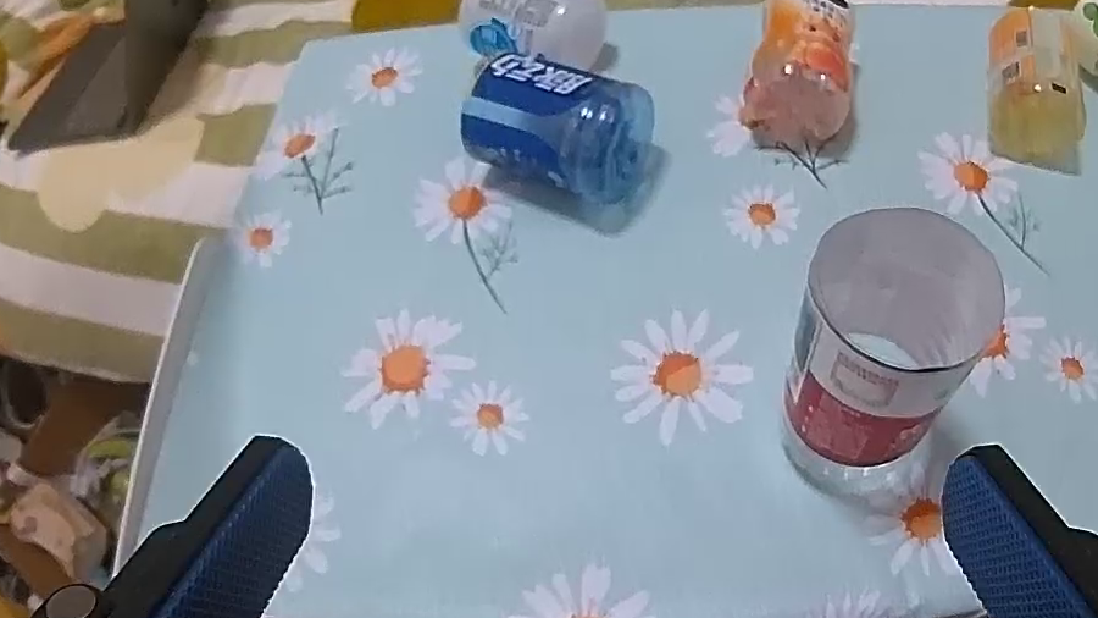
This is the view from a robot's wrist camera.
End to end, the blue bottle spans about 9.8 centimeters.
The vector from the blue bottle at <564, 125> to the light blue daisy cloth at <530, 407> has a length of 13.7 centimeters.
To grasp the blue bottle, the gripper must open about 6.0 centimeters.
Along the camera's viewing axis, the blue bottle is 36.6 centimeters out.
